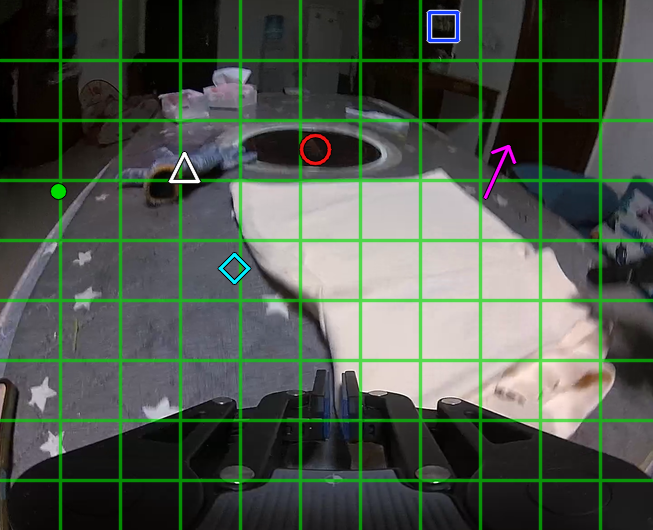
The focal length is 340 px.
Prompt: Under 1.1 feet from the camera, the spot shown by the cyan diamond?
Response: yes

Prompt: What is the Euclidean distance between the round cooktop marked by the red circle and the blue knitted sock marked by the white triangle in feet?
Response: roughly 0.8 feet

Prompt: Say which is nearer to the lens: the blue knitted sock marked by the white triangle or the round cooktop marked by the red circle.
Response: the blue knitted sock

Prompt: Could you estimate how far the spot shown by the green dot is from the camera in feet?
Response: roughly 6.2 feet

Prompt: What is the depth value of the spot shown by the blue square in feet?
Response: roughly 8.5 feet

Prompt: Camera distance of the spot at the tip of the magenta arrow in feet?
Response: roughly 7.1 feet

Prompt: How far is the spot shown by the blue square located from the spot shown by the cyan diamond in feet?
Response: roughly 11.7 feet

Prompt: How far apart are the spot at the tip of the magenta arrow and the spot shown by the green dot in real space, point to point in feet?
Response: roughly 11.1 feet

